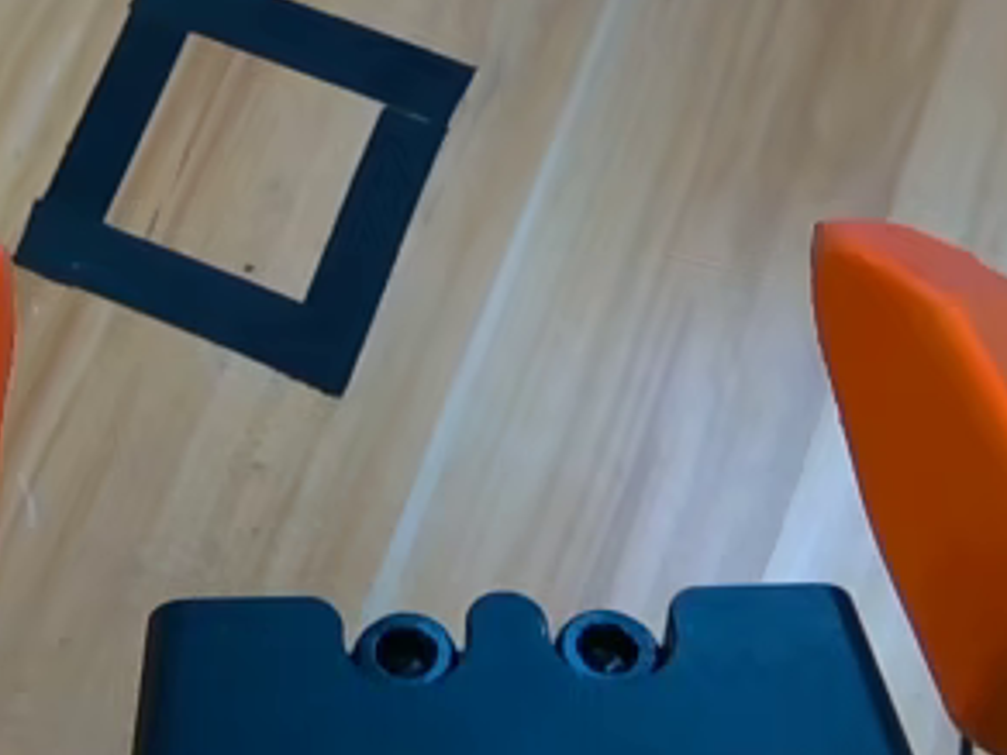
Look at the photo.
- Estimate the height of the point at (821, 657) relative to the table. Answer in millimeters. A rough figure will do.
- 285 mm
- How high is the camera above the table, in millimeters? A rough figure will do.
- 369 mm
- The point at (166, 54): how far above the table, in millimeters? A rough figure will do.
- 0 mm
